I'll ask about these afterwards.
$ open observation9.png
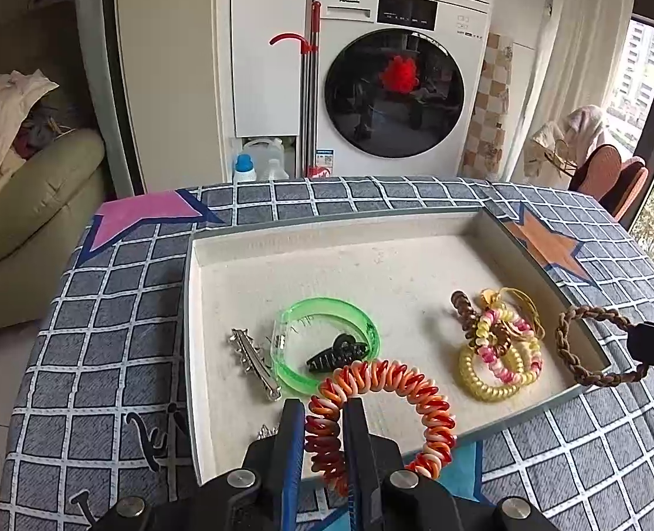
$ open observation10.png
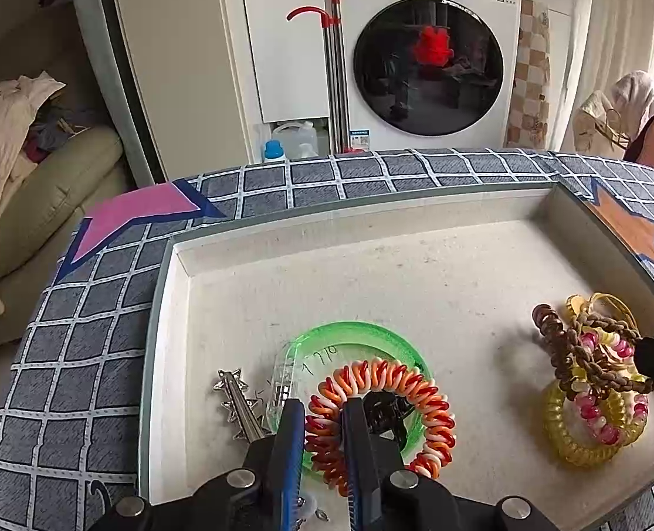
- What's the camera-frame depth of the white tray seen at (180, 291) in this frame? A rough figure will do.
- 0.21 meters.
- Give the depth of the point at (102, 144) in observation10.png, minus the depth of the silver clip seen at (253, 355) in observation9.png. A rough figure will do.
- 0.55 meters.
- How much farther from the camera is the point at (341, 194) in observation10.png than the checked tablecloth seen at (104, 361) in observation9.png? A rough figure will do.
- 0.07 meters.
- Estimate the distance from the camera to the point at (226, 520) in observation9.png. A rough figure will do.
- 0.06 meters.
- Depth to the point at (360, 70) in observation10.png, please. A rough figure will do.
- 1.01 meters.
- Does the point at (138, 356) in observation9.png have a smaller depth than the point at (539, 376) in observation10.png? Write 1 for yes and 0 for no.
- 0
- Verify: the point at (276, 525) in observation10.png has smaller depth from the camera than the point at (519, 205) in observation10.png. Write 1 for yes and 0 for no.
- 1
